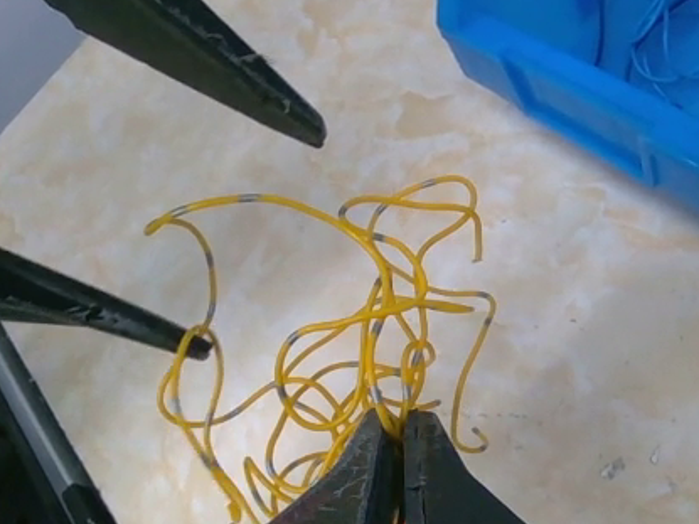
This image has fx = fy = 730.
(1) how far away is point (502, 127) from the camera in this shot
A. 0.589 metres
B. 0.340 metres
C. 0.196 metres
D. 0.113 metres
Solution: B.
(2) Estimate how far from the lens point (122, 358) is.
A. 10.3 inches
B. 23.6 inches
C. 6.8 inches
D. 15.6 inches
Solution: D.
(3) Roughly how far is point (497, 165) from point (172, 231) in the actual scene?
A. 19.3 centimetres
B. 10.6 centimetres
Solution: A.
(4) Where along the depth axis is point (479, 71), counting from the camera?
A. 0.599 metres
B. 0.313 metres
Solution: B.
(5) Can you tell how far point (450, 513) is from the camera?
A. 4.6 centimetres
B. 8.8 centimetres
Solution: B.
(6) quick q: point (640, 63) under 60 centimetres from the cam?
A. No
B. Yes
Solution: B.
